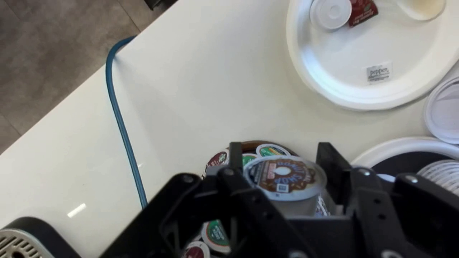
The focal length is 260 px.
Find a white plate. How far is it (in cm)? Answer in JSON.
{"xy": [344, 57], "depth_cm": 36.3}
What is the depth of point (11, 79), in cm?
141.9
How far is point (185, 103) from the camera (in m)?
0.413
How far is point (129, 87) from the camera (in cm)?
41.6
